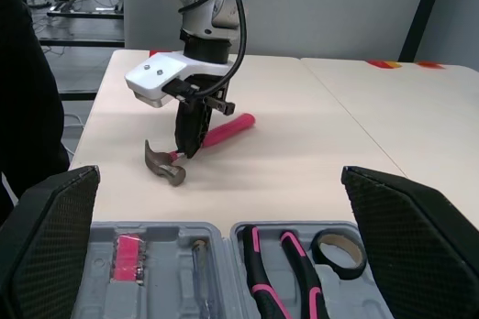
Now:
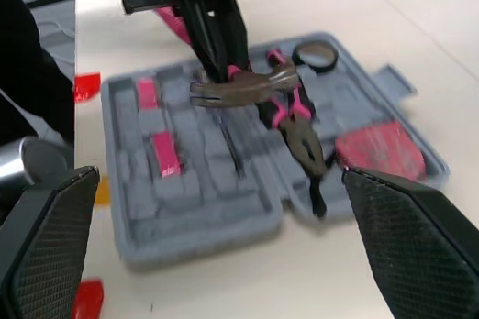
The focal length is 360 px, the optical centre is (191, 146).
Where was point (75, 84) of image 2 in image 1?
hidden
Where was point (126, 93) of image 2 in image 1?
[104, 245]
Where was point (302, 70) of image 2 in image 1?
[322, 271]
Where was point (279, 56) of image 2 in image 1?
[295, 242]
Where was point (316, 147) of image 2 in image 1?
out of view
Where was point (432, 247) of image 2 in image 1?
on the gripper
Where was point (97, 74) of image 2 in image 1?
hidden
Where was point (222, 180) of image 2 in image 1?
out of view
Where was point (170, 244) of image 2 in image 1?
out of view
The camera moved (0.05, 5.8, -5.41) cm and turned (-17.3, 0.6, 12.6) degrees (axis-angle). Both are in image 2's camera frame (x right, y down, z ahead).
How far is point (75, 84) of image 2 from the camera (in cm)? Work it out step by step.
Match in image 1: hidden, so can't triangulate
Depth by eye ≈ 39.4 cm
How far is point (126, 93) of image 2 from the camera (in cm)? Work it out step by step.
Match in image 1: (104, 245)
Lens distortion: small
With the camera's turn undone = (104, 245) rotated by (17.3, -0.6, -12.6) degrees = (115, 151)
Shift in y = 151 - 93 = 58 px
Pixels from centre = 151 - 146 = 5 px
Depth = (focal length · move down - pixels from centre · move ahead) / shift = (360 · 5.8 - 5 · (-5.41)) / 58 = (2088 - (-27.05)) / 58 = 2115.05 / 58 = 36.5 cm
